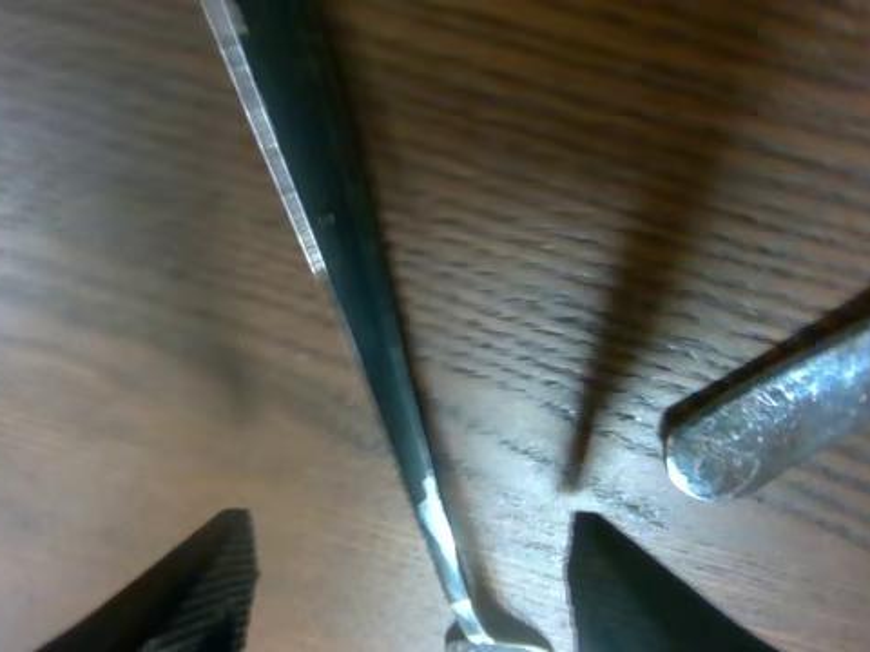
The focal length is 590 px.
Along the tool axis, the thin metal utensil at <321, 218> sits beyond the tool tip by 0.9 cm.
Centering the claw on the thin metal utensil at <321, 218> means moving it 1.1 cm to the left and 5.0 cm up.
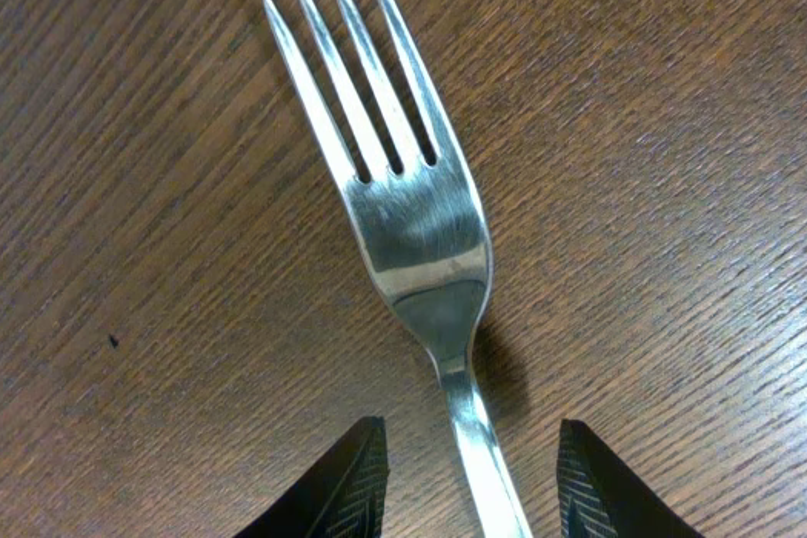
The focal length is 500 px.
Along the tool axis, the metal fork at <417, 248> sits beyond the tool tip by 2.3 cm.
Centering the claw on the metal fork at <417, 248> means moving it 1.0 cm to the left and 3.0 cm up.
